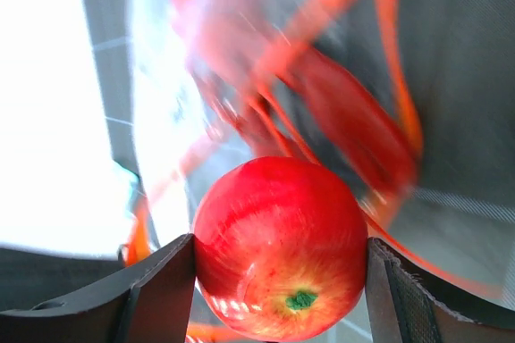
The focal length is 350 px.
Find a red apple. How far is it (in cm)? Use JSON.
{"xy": [281, 230], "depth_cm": 12.1}
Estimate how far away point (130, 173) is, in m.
0.56
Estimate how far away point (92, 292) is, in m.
0.09
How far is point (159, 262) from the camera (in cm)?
11.1
